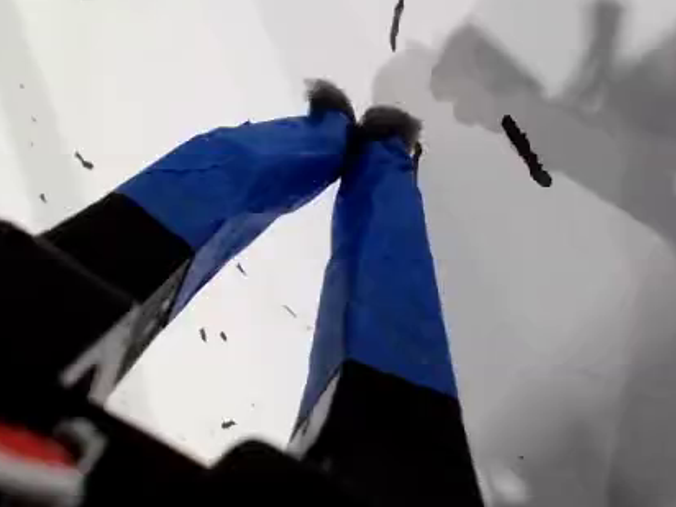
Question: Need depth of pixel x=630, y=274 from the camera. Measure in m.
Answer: About 0.136 metres

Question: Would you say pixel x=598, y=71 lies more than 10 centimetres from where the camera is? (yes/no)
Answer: Yes

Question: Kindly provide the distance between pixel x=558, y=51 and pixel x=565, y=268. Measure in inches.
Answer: About 1.5 inches

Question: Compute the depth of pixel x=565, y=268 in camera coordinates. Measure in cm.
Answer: About 14.4 centimetres

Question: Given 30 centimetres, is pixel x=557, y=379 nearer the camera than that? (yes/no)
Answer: Yes

